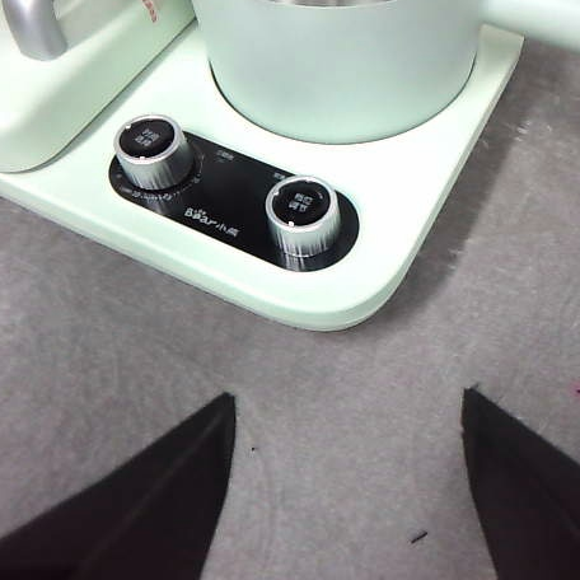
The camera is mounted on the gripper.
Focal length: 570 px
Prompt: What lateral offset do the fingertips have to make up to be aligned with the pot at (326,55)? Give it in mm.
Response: 9mm left, roughly.

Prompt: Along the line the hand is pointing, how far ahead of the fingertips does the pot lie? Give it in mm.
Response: The pot: 169mm.

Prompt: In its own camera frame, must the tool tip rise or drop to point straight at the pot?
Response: The answer is up.

